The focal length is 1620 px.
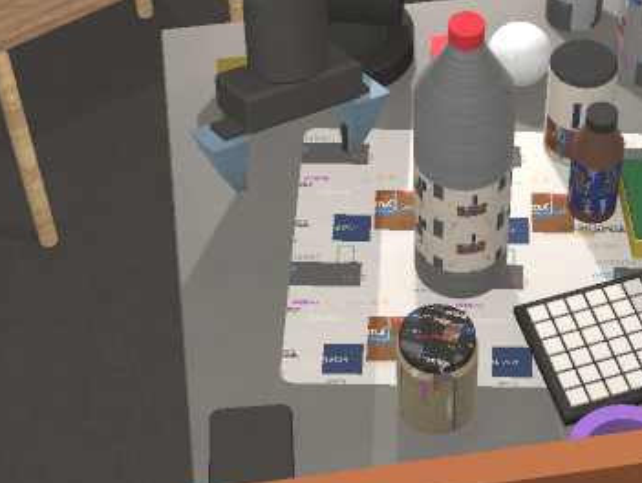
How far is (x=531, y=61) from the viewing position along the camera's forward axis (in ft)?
5.363

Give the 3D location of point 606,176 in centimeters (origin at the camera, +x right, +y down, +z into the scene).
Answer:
(26.8, -6.1, 150.7)

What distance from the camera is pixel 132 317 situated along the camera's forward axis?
2.529 metres

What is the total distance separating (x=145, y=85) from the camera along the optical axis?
2.843 m

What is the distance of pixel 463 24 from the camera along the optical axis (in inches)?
51.07

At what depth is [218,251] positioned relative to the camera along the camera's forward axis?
1563mm

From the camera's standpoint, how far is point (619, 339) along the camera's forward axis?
4.768ft

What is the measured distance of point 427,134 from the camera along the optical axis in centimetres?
135.8

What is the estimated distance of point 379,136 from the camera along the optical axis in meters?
1.646

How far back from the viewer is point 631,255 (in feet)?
5.021
